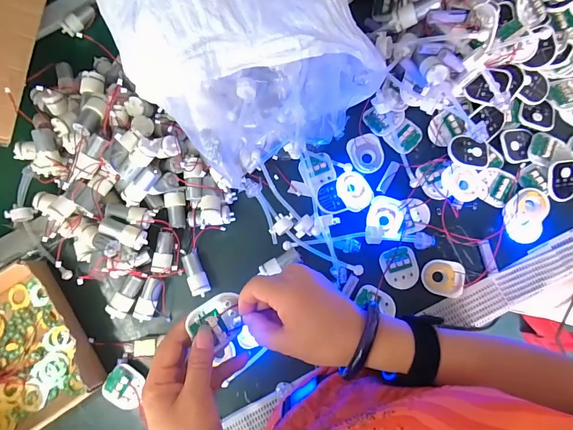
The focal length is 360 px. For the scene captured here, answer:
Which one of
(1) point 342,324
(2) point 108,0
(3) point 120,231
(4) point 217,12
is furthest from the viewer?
(3) point 120,231

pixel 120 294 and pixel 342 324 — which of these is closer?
pixel 342 324

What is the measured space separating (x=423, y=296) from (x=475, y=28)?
1.207ft

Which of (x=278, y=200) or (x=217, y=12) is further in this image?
(x=278, y=200)

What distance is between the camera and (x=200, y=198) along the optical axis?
51.0 cm

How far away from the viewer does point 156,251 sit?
0.52 m

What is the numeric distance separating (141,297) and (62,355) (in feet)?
0.48

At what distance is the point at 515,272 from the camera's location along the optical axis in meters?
0.50

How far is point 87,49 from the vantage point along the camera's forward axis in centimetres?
64.0

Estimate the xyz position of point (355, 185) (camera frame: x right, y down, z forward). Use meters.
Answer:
(0.101, -0.043, 0.522)

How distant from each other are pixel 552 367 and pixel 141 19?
0.49m

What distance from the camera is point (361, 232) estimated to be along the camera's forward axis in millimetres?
514

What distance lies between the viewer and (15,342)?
20.92 inches

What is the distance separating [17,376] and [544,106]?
864mm

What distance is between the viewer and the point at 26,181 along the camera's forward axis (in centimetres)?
57.0

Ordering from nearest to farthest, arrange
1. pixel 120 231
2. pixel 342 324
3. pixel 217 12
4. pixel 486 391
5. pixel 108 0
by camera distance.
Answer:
pixel 486 391
pixel 342 324
pixel 217 12
pixel 108 0
pixel 120 231

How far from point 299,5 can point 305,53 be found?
53 millimetres

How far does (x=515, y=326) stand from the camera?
119.6 centimetres

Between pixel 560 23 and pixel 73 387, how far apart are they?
2.912 feet

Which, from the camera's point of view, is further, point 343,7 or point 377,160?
point 377,160

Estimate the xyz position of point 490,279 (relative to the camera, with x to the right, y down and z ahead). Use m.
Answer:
(0.290, 0.091, 0.506)

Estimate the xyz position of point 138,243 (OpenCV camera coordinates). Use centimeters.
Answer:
(-20.4, 4.0, 49.2)

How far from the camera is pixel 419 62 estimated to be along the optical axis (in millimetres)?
488
